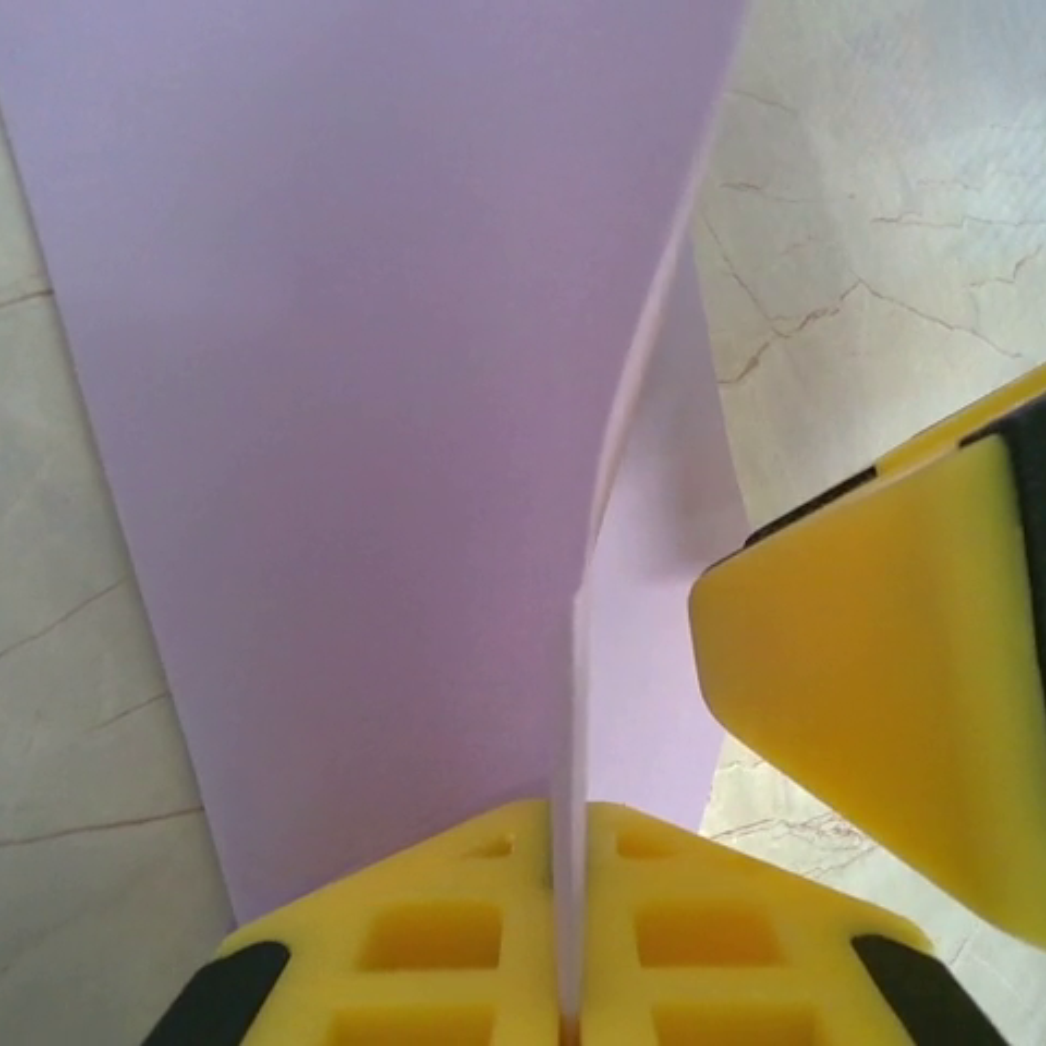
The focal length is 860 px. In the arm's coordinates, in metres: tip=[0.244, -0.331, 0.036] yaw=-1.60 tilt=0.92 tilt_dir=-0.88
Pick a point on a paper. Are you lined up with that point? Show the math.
Paper: at (378, 412)
Spot straight below the gripper: (565, 849)
Gap right in the picture: about -0.012 m
Gap up in the picture: about 0.050 m
Picture right, in the arm's axes = (cos(yaw), sin(yaw)) = (cos(-1.60), sin(-1.60)) = (-0.029, -1.000)
Picture up, in the arm's axes = (-sin(yaw), cos(yaw)) = (1.000, -0.029)
Move = gap right * picture right + gap up * picture up = -0.012 * (-0.029, -1.000) + 0.050 * (1.000, -0.029) = (0.050, 0.011) m
Target = tip + move = (0.244, -0.331) + (0.050, 0.011) = (0.294, -0.320) m
Length of the move = sqrt(0.050^2 + 0.011^2) = 0.051 m
Lined up (within 0.02 m)? 0.051 >= 0.02, so no
